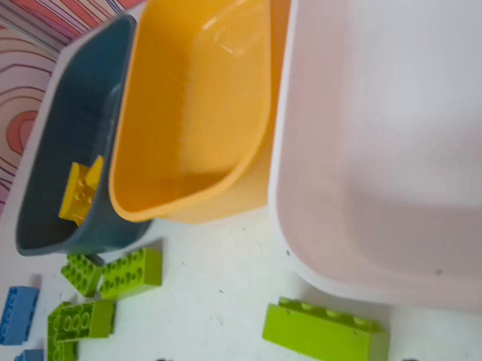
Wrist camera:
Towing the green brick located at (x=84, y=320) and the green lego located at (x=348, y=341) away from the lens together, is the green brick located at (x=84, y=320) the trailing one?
no
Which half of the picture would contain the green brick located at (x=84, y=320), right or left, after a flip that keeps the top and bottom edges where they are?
right
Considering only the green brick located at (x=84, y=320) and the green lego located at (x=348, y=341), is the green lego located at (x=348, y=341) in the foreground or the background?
the foreground
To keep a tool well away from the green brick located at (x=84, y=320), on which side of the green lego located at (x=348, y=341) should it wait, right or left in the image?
right
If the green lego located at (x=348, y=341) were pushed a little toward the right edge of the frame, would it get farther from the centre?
yes
